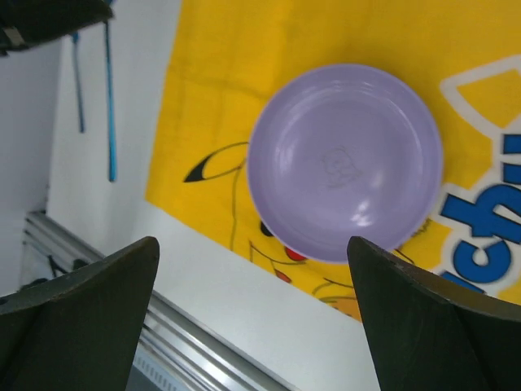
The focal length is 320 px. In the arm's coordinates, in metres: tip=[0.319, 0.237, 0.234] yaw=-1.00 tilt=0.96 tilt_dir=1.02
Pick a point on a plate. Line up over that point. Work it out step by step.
Plate: at (346, 152)
Where the gripper would land: (361, 211)
Offset right in the image ~ -0.017 m
Offset up in the image ~ 0.061 m
Image right, in the arm's axes = (cos(yaw), sin(yaw)) = (cos(-1.00), sin(-1.00)) = (0.540, -0.841)
Image up, in the arm's axes = (-sin(yaw), cos(yaw)) = (0.841, 0.540)
Move = offset right * image right + offset up * image up = -0.017 * (0.540, -0.841) + 0.061 * (0.841, 0.540) = (0.042, 0.047) m
New position = tip + move = (0.319, 0.237) + (0.042, 0.047) = (0.361, 0.284) m
Distance to move = sqrt(0.042**2 + 0.047**2) = 0.063 m
Lined up already (within 0.02 m)? 0.063 >= 0.02, so no
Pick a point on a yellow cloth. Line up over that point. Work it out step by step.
Yellow cloth: at (239, 49)
Where the gripper would land: (361, 211)
Offset right in the image ~ -0.150 m
Offset up in the image ~ 0.194 m
Image right, in the arm's axes = (cos(yaw), sin(yaw)) = (cos(-1.00), sin(-1.00)) = (0.540, -0.841)
Image up, in the arm's axes = (-sin(yaw), cos(yaw)) = (0.841, 0.540)
Move = offset right * image right + offset up * image up = -0.150 * (0.540, -0.841) + 0.194 * (0.841, 0.540) = (0.082, 0.231) m
New position = tip + move = (0.319, 0.237) + (0.082, 0.231) = (0.401, 0.468) m
Distance to move = sqrt(0.082**2 + 0.231**2) = 0.245 m
Lined up already (within 0.02 m)? 0.245 >= 0.02, so no
